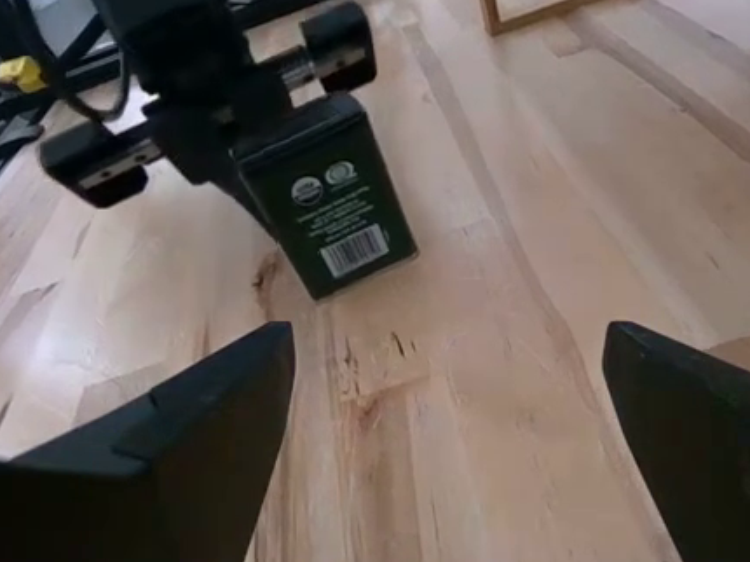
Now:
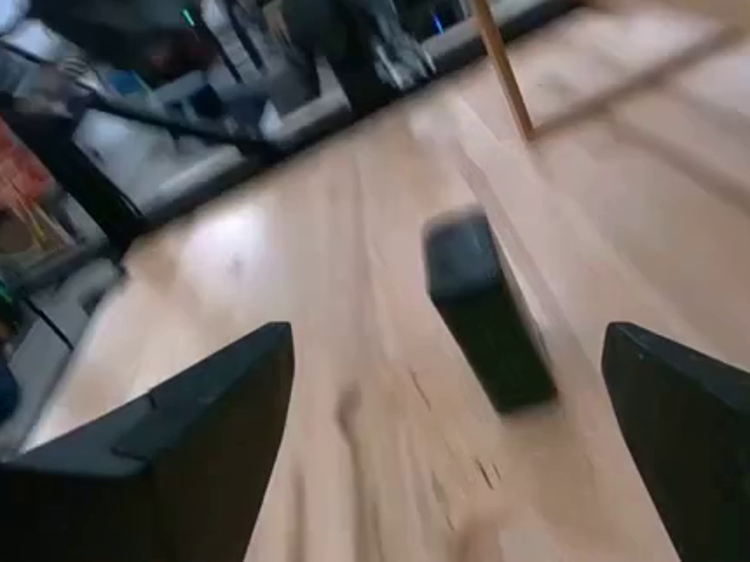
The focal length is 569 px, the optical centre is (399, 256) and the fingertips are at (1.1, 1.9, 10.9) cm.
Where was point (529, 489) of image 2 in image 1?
[442, 361]
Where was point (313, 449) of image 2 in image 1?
[226, 314]
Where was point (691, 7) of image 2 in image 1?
out of view
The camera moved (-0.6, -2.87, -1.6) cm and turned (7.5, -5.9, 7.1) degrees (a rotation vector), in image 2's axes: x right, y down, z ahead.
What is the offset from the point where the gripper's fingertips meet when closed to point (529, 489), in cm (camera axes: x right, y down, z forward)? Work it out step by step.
In image 1: (442, 361)
Lens distortion: small
Without the rotation = (442, 361) rotated by (-7.5, 5.9, -7.1) degrees = (522, 432)
Disparity in y = 432 - 489 = -57 px
Pixels from centre = 432 - 256 = 176 px
Depth = (focal length · move down - pixels from centre · move ahead) / disparity = (569 · (-2.87) - 176 · (-1.6)) / (-57) = (-1633.03 - (-281.6)) / (-57) = -1351.43 / (-57) = 23.7 cm
Right of the camera = (x - centre x) · depth / focal length = (529 - 399) · 23.7 / 569 = 5.4 cm
Down from the camera = (y - centre y) · depth / focal length = (489 - 256) · 23.7 / 569 = 9.7 cm
From the fingertips = (right, down, depth) - fingertips = (5.4, 9.7, 23.7) - (1.1, 1.9, 10.9) = (4.3, 7.8, 12.8) cm
If I closed now, would that point be between the fingertips? no
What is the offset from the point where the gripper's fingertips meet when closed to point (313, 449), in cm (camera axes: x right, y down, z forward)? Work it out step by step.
In image 1: (226, 314)
Lens distortion: small
Without the rotation = (226, 314) rotated by (-7.5, 5.9, -7.1) degrees = (298, 406)
Disparity in y = 406 - 449 = -43 px
Pixels from centre = 406 - 256 = 150 px
Depth = (focal length · move down - pixels from centre · move ahead) / disparity = (569 · (-2.87) - 150 · (-1.6)) / (-43) = (-1633.03 - (-240)) / (-43) = -1393.03 / (-43) = 32.4 cm
Right of the camera = (x - centre x) · depth / focal length = (313 - 399) · 32.4 / 569 = -4.9 cm
Down from the camera = (y - centre y) · depth / focal length = (449 - 256) · 32.4 / 569 = 11.0 cm
From the fingertips = (right, down, depth) - fingertips = (-4.9, 11.0, 32.4) - (1.1, 1.9, 10.9) = (-6.0, 9.1, 21.5) cm
If I closed now, would that point be between the fingertips? no
